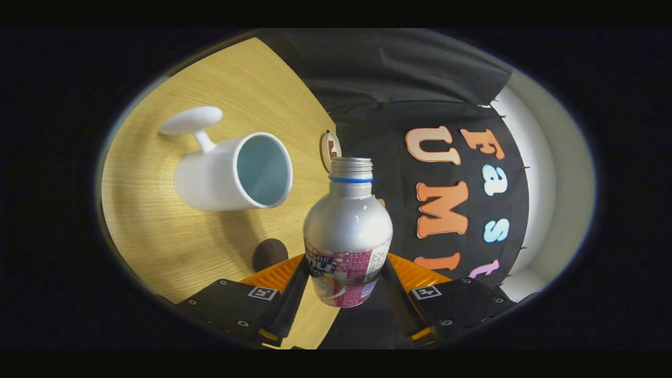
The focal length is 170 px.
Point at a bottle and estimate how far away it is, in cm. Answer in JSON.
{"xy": [348, 222], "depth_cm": 9.2}
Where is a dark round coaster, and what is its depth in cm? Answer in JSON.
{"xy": [271, 253], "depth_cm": 26.0}
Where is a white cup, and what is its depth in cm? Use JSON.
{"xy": [234, 175], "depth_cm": 9.3}
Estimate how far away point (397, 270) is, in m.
0.102
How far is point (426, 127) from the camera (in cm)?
78.1
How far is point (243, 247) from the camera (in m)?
0.197
